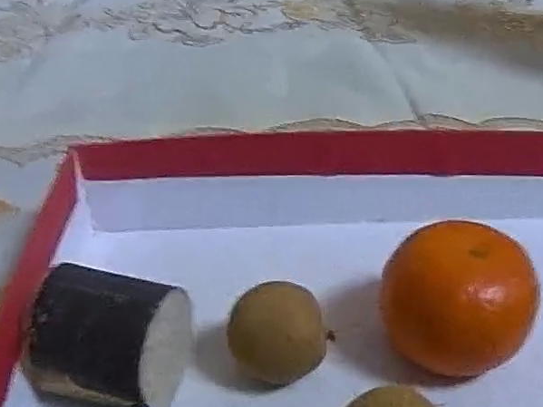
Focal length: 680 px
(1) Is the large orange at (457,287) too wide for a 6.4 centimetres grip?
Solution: No.
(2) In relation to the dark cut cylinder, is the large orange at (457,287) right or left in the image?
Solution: right
